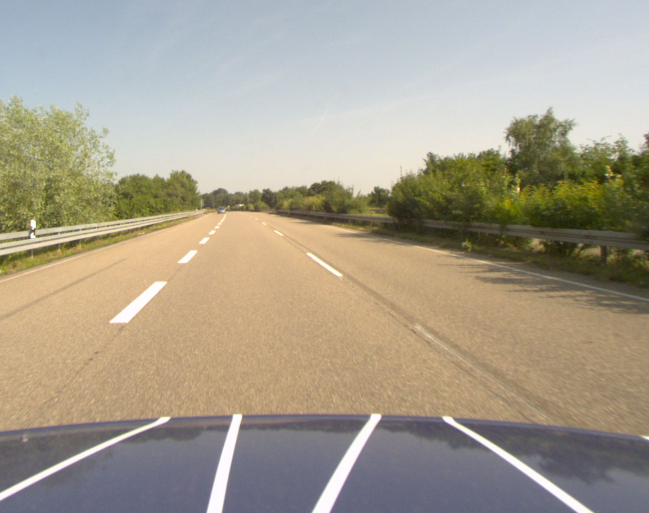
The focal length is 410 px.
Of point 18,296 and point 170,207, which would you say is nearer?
point 18,296

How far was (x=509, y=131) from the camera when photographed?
49.0 meters

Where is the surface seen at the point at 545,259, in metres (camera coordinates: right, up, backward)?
(5.29, 0.01, -11.72)

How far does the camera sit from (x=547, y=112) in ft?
152

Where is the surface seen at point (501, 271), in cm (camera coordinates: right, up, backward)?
(372, -27, -1016)

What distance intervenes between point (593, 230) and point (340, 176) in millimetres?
24070

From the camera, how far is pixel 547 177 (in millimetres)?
46486

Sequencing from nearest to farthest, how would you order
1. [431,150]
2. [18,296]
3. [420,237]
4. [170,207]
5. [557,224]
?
[18,296]
[557,224]
[420,237]
[170,207]
[431,150]

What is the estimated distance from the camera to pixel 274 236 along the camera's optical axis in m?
20.7

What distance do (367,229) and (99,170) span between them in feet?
47.2

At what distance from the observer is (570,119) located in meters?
44.5

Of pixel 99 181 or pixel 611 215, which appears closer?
pixel 611 215

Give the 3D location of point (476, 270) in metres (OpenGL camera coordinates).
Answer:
(3.28, -0.25, -10.36)

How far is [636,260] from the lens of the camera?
9728 mm

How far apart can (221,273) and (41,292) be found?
405 centimetres

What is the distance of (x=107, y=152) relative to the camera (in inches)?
763

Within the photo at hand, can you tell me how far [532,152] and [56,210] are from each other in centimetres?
4477

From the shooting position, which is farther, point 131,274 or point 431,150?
point 431,150

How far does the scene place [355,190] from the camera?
3029cm

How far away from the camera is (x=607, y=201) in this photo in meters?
9.18

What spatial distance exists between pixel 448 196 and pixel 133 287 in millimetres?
10562

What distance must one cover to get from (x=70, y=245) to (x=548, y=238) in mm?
15677

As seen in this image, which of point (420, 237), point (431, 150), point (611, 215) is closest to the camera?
point (611, 215)
